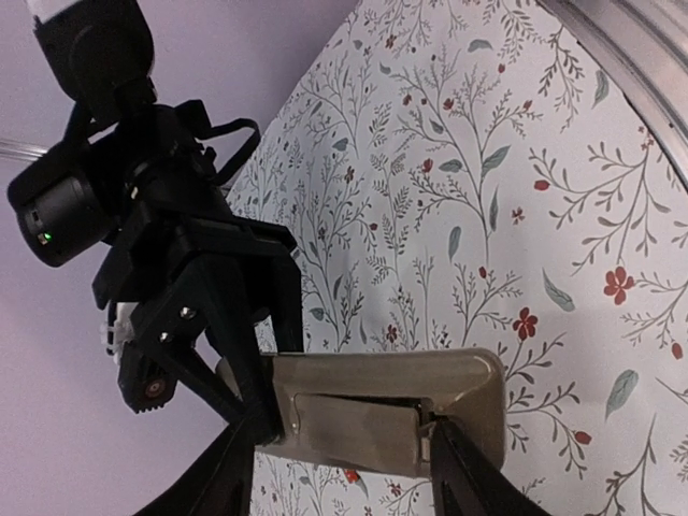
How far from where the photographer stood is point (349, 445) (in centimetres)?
12.5

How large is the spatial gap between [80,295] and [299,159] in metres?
0.497

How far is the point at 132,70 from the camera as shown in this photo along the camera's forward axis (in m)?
0.148

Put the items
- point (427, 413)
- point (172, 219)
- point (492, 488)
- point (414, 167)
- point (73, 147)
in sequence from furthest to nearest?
point (414, 167) > point (73, 147) > point (172, 219) > point (427, 413) > point (492, 488)

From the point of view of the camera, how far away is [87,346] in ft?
1.805

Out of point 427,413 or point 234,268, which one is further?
point 234,268

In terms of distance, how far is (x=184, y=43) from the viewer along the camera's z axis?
20.07 inches

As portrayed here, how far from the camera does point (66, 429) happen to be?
0.460m

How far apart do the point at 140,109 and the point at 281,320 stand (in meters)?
0.133

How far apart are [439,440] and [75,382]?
678mm

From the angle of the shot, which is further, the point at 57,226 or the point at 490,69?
the point at 490,69

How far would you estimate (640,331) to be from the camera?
0.142 m

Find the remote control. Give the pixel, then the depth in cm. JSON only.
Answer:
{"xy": [472, 391], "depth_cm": 10.5}

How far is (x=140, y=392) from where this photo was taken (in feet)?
0.623

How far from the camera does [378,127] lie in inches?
14.14

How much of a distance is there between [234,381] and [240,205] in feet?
1.943

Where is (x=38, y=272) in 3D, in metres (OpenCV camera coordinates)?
(-0.588, 0.039, 0.545)

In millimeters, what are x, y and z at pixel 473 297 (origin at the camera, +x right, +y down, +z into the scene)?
(91, 31, 239)
